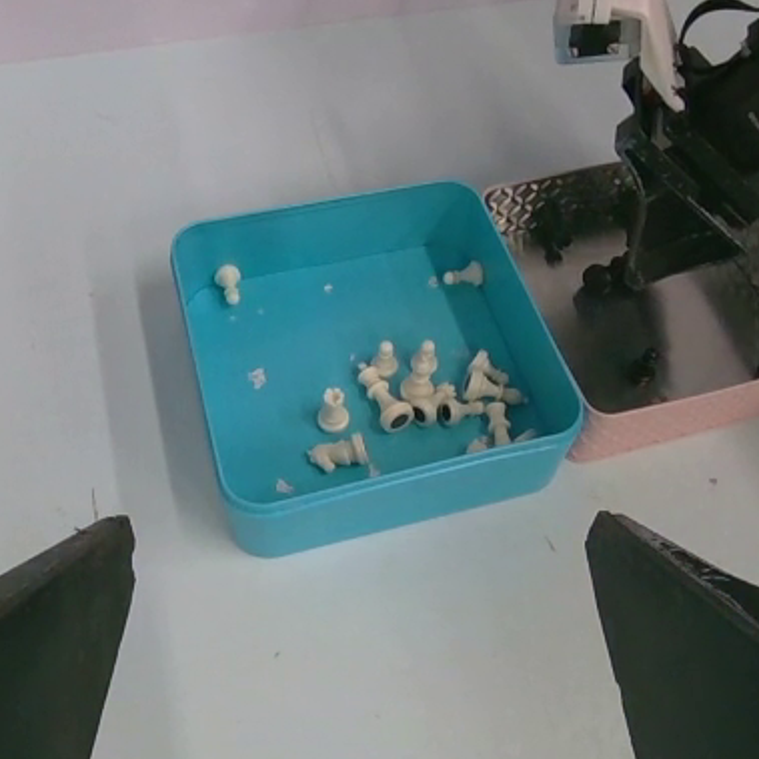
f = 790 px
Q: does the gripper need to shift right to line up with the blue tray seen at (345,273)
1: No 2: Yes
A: 1
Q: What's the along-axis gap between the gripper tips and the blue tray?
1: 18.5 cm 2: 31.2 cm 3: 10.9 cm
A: 2
